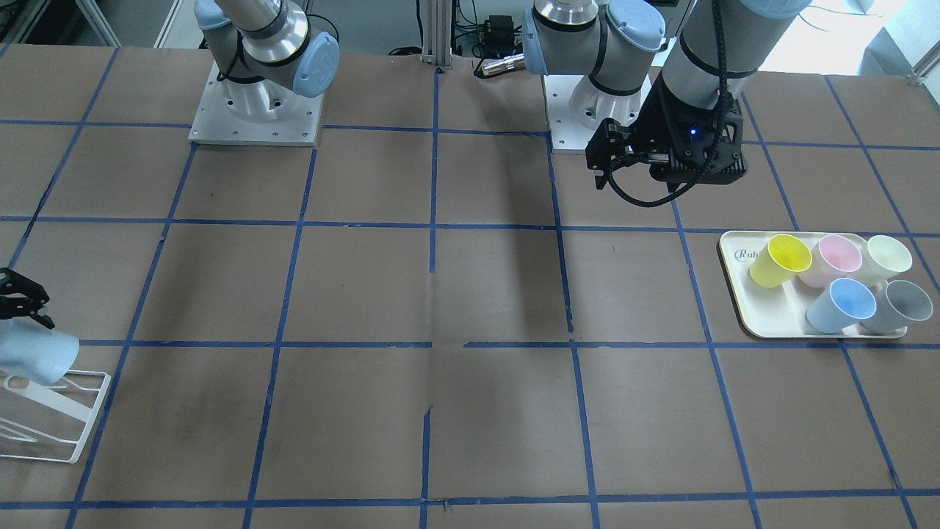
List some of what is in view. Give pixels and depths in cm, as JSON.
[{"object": "grey cup", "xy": [898, 303], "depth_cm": 88.0}, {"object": "pink cup", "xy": [834, 256], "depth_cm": 92.1}, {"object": "yellow cup", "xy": [785, 256], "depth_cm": 92.1}, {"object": "cream white cup", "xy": [883, 257], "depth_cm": 92.3}, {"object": "cream plastic tray", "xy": [777, 311], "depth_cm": 91.0}]
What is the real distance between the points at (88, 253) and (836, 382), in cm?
130.6
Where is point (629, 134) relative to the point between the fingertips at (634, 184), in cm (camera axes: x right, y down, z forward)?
-3.4, -3.8, -9.1
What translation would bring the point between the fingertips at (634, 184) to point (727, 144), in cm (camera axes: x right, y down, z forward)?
7.1, -2.8, -8.9
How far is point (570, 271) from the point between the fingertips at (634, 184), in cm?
31.7
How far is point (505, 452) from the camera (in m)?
0.770
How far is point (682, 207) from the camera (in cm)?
101.8
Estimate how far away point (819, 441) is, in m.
0.802
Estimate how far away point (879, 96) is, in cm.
121.8
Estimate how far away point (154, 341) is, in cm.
83.3
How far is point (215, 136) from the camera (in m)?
1.042
